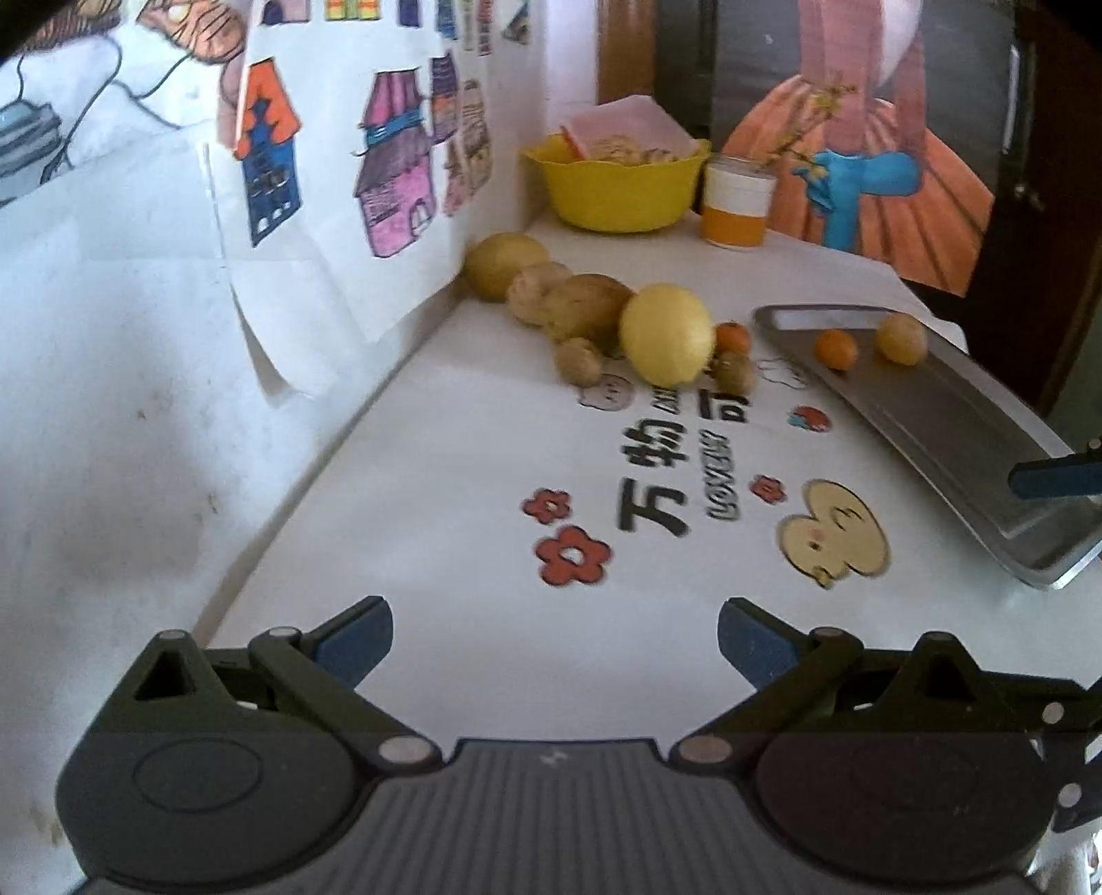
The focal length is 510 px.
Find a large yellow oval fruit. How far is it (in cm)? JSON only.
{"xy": [667, 337], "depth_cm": 27.0}
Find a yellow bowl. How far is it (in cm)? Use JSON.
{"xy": [606, 197], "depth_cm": 47.4}
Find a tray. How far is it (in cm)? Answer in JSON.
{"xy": [947, 414], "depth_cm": 28.7}
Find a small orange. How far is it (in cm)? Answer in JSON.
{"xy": [835, 349], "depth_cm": 31.0}
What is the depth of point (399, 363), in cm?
31.9
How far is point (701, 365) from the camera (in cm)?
28.0
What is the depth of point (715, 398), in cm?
29.4
